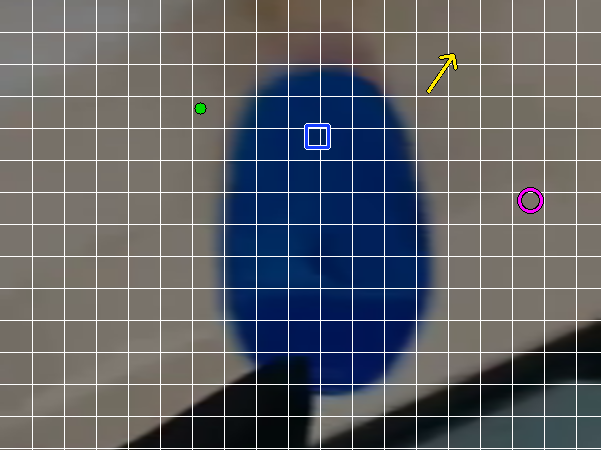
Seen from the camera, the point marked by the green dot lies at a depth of 0.217 m.
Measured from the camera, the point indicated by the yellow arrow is 0.205 m away.
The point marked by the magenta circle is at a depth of 0.223 m.
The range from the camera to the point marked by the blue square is 0.140 m.
